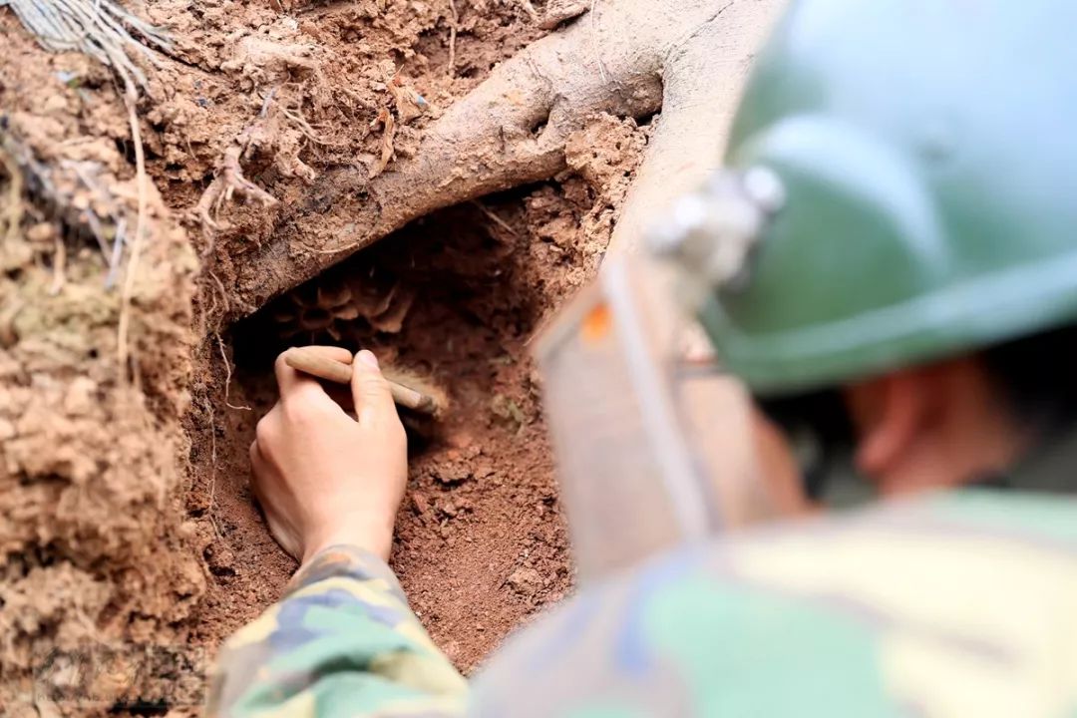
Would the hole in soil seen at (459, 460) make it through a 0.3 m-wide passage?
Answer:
yes
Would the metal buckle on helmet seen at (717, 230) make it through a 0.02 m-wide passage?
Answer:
no
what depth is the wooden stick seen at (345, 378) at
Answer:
about 0.860 m
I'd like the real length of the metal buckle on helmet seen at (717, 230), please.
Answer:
about 0.054 m
